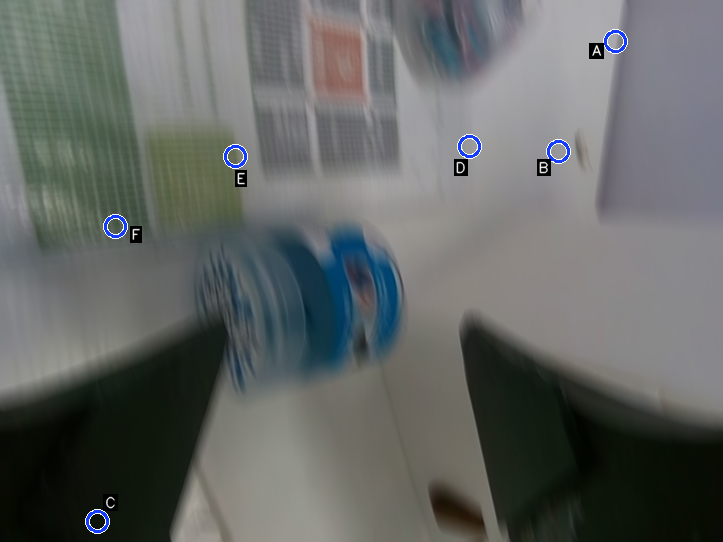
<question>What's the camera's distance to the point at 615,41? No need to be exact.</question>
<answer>around 42 cm</answer>
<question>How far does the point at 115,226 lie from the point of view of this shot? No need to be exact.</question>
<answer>around 17 cm</answer>
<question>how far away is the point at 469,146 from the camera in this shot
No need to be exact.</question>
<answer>around 31 cm</answer>
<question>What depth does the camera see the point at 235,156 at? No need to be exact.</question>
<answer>around 20 cm</answer>
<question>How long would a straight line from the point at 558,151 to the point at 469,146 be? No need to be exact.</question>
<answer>around 13 cm</answer>
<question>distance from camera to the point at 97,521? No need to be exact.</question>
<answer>around 8 cm</answer>
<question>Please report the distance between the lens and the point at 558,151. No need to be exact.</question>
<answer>around 39 cm</answer>
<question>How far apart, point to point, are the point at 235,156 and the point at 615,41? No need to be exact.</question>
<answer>around 42 cm</answer>
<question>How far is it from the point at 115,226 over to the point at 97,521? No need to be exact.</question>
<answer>around 12 cm</answer>
